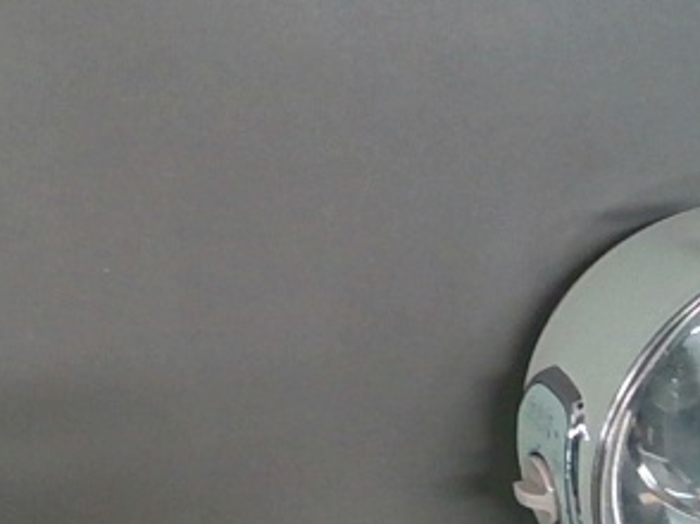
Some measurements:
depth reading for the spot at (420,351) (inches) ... 23.3
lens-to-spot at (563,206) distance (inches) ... 23.1
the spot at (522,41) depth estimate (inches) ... 22.3
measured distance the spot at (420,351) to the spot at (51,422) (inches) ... 9.5
